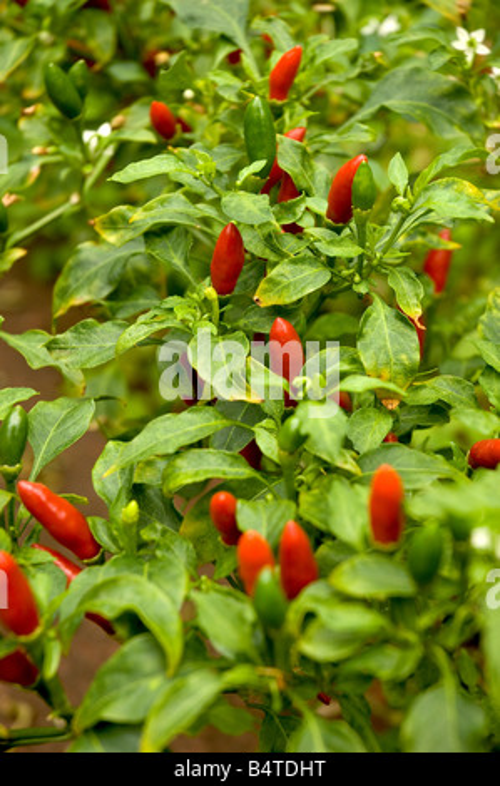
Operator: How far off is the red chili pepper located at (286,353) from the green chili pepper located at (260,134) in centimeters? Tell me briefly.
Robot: Somewhere around 9.9 centimeters.
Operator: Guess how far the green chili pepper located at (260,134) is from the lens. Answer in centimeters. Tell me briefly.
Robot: 51.1 centimeters.
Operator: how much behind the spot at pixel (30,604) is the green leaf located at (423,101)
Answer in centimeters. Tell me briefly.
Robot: by 17.3 centimeters
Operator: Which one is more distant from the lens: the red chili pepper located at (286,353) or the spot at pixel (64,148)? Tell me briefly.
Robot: The farther one is the spot at pixel (64,148).
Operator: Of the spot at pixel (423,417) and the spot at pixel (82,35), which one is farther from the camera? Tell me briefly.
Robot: I think the spot at pixel (82,35).
